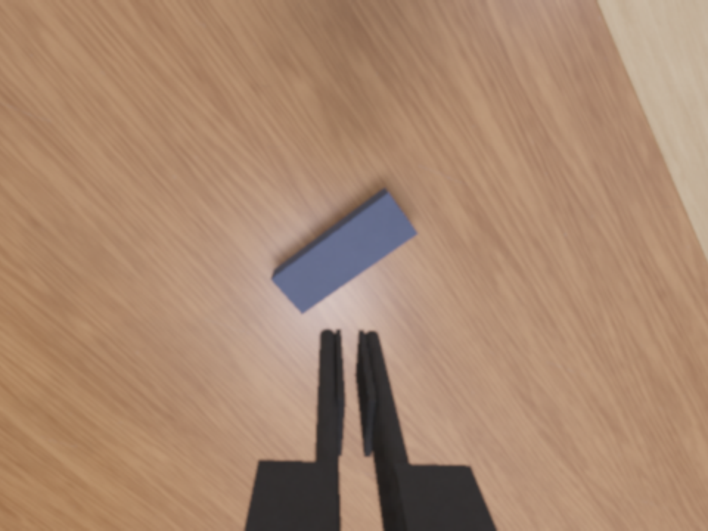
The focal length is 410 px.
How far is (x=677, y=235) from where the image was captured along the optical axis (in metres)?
0.242

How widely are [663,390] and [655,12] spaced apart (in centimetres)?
118.0

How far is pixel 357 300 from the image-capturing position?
0.246m

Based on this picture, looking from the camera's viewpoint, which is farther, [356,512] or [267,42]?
[356,512]

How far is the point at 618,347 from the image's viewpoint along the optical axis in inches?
10.59

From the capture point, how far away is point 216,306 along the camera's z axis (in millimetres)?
242

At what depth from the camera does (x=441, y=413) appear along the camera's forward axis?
28.1 centimetres

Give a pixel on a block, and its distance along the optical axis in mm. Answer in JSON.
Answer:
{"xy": [344, 251], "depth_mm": 218}

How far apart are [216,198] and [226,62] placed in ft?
0.221

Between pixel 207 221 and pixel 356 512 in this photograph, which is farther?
pixel 356 512

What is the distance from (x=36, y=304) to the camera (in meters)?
0.234

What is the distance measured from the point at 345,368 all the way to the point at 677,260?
8.10 inches

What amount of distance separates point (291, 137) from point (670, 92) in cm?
132.3

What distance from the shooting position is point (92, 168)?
20.8 cm

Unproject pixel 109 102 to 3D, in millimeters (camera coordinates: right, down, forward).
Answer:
(-122, -81, 197)

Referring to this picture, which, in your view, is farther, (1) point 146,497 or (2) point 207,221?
(1) point 146,497

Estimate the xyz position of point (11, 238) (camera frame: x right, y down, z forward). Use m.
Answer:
(-0.193, -0.015, 0.219)

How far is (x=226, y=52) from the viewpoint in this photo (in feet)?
0.633
